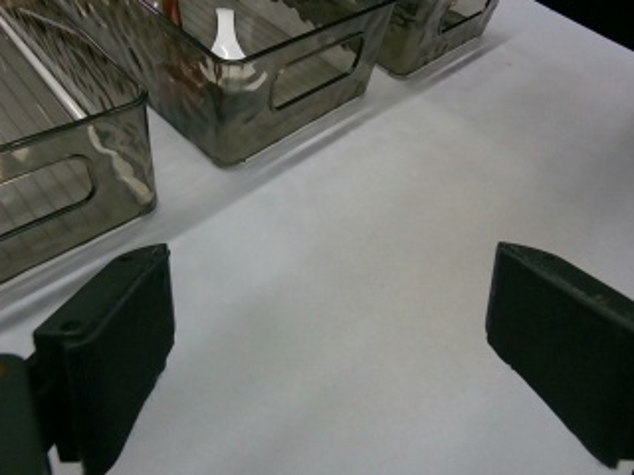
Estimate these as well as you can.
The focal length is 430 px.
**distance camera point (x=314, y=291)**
Point (x=314, y=291) is at a depth of 9.2 in.

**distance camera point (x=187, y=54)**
Point (x=187, y=54) is at a depth of 8.9 in.

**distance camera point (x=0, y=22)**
Point (x=0, y=22) is at a depth of 12.2 in.

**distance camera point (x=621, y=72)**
Point (x=621, y=72) is at a depth of 17.8 in.

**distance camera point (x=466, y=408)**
Point (x=466, y=408) is at a depth of 8.4 in.

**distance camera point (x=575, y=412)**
Point (x=575, y=412) is at a depth of 3.0 in.

